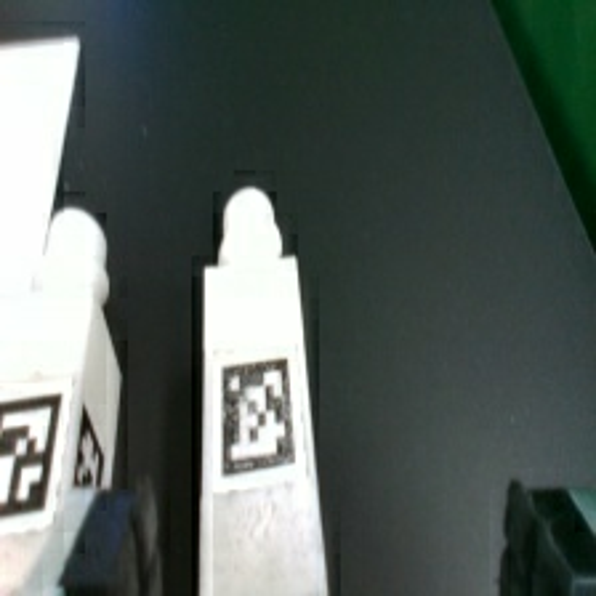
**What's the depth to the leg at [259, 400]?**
around 11.6 cm

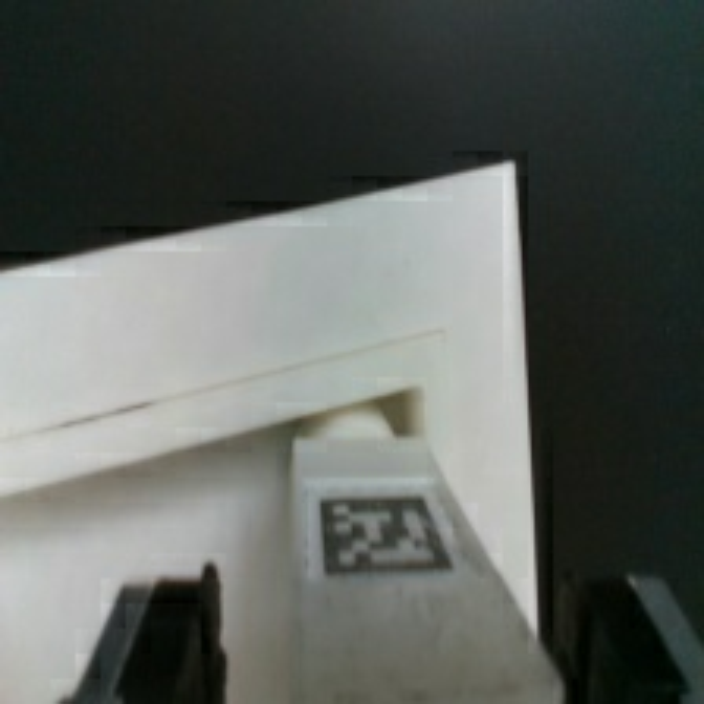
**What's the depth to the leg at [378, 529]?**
around 7.7 cm

